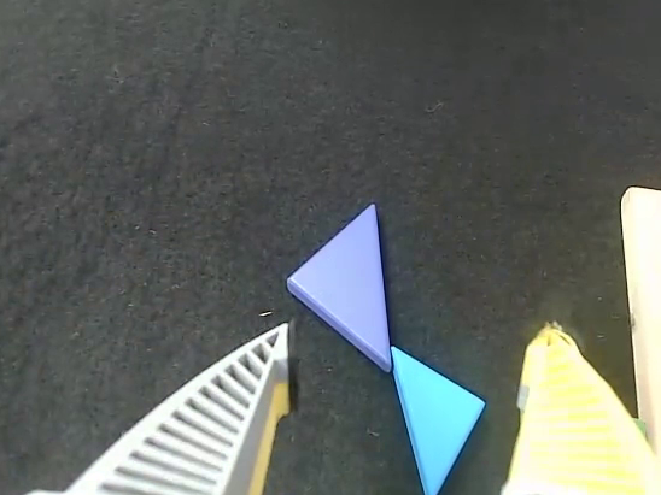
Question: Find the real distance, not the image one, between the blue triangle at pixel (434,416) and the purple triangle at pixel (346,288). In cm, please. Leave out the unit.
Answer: 5.1

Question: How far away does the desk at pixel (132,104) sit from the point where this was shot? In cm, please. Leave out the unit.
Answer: 25.1

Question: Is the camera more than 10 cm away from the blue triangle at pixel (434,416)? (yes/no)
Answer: yes

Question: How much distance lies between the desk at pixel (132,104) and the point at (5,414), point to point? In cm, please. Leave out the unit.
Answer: 14.1

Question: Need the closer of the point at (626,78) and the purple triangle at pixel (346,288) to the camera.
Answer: purple triangle at pixel (346,288)

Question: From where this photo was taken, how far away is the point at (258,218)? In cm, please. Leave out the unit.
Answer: 21.8

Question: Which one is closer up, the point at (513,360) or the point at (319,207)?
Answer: point at (513,360)

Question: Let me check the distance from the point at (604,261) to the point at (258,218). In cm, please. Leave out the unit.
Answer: 13.2

